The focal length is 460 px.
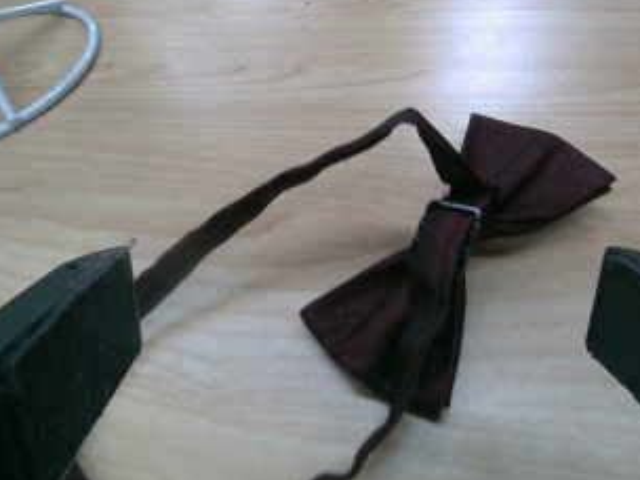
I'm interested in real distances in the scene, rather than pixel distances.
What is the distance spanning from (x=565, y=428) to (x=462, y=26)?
205 millimetres

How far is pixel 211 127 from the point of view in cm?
22.6

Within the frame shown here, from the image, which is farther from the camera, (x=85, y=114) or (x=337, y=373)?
(x=85, y=114)

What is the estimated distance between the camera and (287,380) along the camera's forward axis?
0.154 meters

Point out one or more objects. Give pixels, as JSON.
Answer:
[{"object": "bow tie", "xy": [449, 260]}]

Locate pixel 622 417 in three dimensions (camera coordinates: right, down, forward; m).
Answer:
(0.090, 0.053, 0.135)

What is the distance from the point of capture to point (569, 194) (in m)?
0.163

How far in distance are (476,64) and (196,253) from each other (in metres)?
0.164

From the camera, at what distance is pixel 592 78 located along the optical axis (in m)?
0.211

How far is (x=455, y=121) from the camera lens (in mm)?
208

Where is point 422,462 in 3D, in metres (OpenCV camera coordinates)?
(0.030, 0.066, 0.136)

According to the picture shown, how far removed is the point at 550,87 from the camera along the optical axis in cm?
21.2

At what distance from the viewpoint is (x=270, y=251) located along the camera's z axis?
182mm

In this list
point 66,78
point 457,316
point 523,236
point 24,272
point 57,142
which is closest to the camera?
point 457,316

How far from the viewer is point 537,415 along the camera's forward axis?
13.8cm

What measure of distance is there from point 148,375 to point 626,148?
0.682 feet

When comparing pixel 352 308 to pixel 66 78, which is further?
pixel 66 78

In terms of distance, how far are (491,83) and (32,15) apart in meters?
0.301
